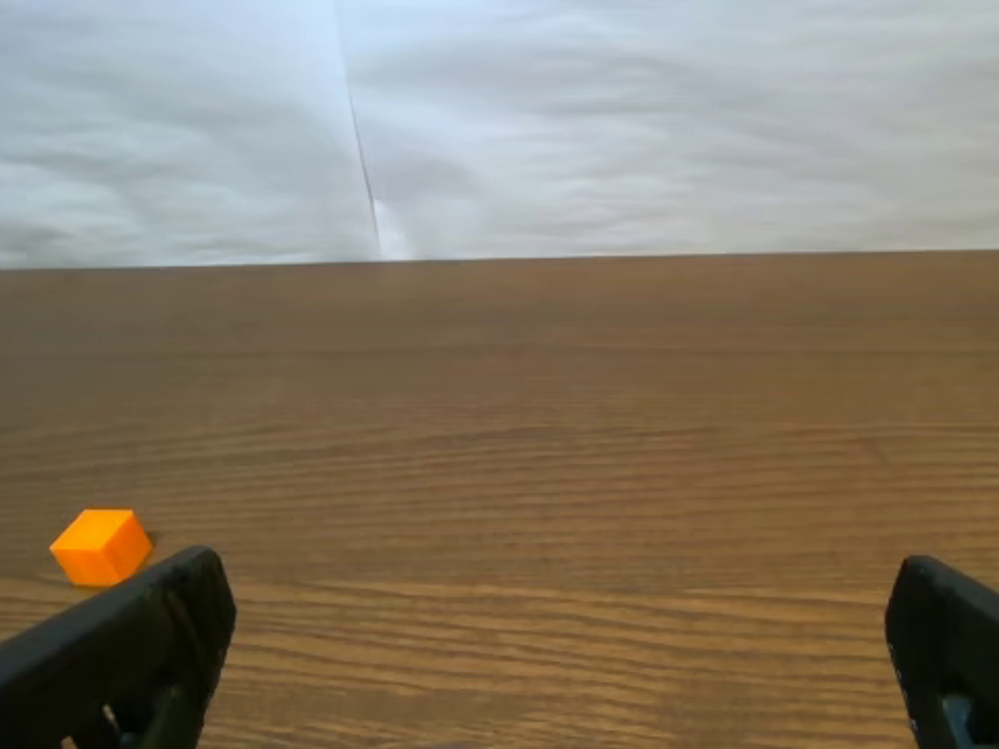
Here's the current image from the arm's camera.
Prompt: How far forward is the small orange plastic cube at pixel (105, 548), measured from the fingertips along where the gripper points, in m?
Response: Approx. 0.166 m.

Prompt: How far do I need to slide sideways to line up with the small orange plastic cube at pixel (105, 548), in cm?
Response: Close to 21.6 cm to the left.

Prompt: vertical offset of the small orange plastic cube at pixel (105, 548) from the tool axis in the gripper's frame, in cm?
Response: It's 14.6 cm down.

